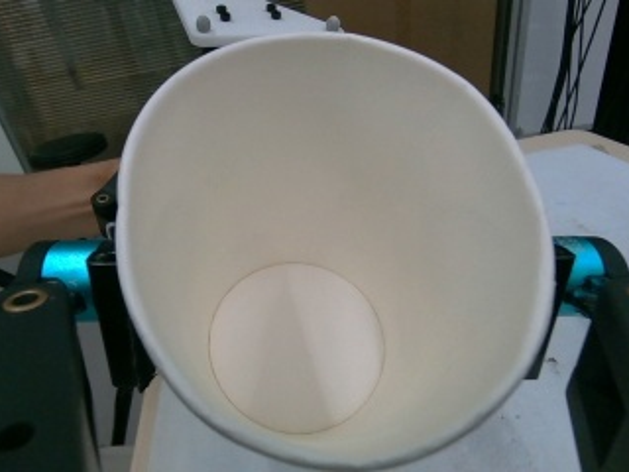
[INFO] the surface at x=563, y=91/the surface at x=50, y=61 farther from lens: the surface at x=50, y=61
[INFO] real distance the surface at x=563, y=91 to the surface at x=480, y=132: 1443 millimetres
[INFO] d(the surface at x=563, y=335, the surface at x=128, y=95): 2020 millimetres
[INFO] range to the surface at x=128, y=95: 1891 millimetres
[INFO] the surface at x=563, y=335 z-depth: 300 millimetres
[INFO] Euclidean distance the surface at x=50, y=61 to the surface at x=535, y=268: 2156 millimetres
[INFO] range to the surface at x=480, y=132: 89 millimetres
